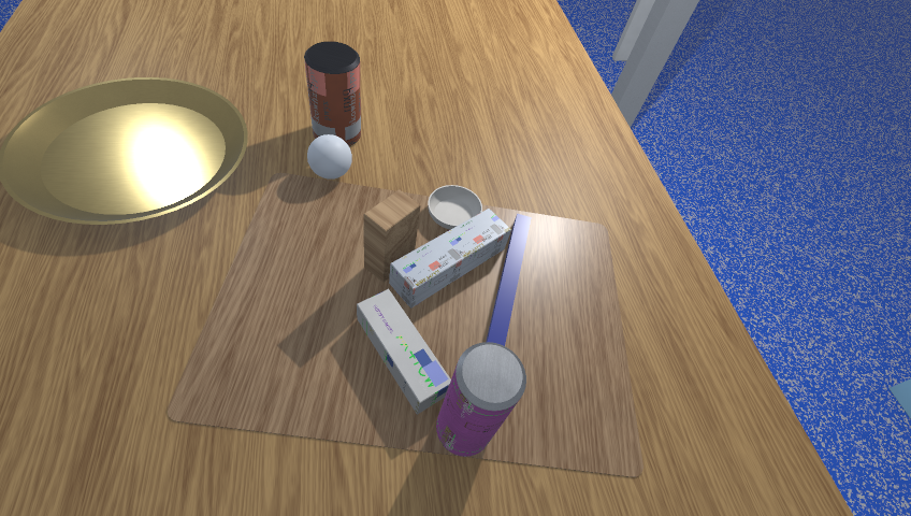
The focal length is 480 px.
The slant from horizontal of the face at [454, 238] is 0 deg.
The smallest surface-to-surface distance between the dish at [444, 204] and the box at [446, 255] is 4 millimetres.
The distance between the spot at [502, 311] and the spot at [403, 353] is 123 millimetres.
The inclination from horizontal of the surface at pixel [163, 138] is 0 deg.
